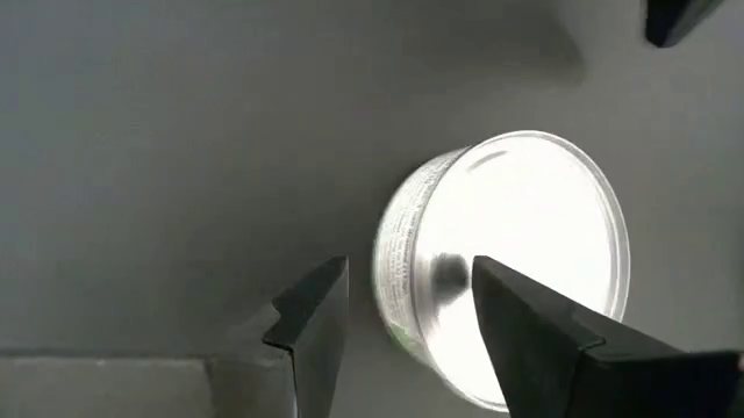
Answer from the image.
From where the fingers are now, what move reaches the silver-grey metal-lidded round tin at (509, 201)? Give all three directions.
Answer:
Right 0.033m, then up 0.018m, then forward 0.018m
